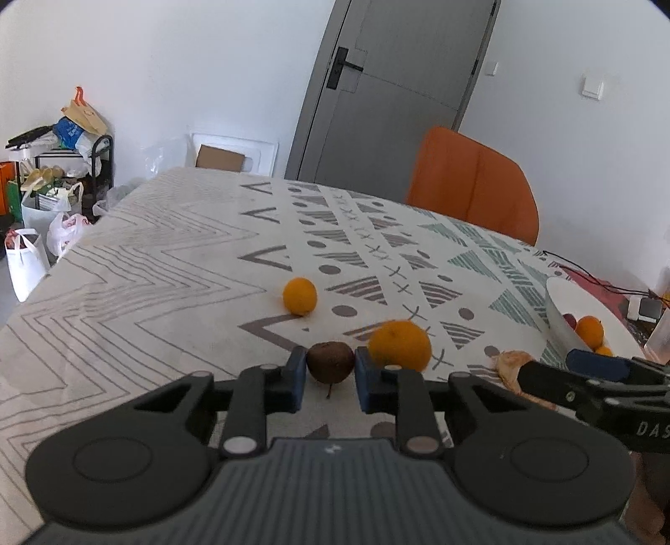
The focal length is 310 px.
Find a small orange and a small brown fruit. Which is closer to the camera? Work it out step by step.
Small orange: at (300, 295), depth ≈ 20.2 cm
Small brown fruit: at (330, 361), depth ≈ 13.6 cm
Depths: 13.6 < 20.2
Closer to the camera: small brown fruit
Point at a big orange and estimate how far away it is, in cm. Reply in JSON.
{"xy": [400, 344], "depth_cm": 16.1}
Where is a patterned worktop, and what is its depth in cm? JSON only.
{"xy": [168, 268], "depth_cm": 20.7}
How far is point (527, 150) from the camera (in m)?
1.10
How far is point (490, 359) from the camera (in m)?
0.23
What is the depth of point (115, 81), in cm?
107.4
